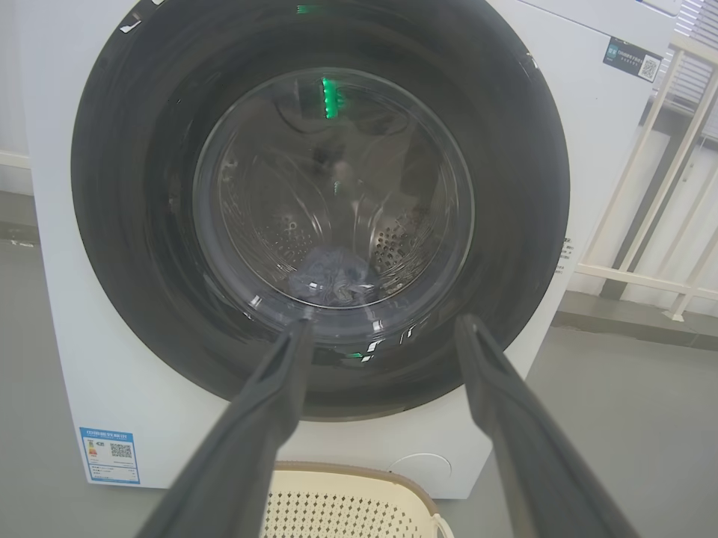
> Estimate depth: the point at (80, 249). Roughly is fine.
0.40 metres
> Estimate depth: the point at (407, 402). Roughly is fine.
0.45 metres
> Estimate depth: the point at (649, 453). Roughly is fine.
0.80 metres
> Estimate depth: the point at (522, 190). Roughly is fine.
0.36 metres
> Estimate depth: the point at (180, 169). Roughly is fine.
0.38 metres
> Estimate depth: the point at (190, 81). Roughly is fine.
0.33 metres
